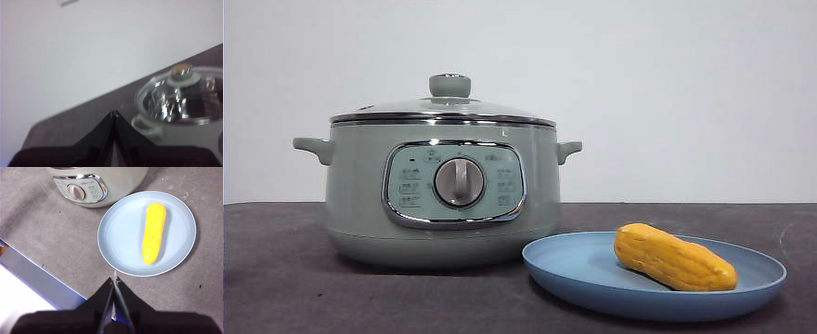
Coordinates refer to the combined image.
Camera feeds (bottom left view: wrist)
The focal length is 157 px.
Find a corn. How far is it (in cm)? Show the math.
Location: (153, 232)
Endpoints: (150, 264), (157, 202)
Span in the image = √((157 - 150)² + (264 - 202)²) = 62 px
Actual span ≈ 12.9 cm
Distance = focal length × actual span / span in the image = 157 × 12.9 / 62 = 32.7 cm
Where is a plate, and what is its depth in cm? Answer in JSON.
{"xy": [115, 233], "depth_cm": 36.3}
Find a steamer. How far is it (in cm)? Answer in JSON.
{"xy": [115, 181], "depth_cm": 32.7}
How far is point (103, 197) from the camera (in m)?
0.347
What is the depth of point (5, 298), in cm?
39.6
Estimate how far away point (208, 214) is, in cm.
32.5
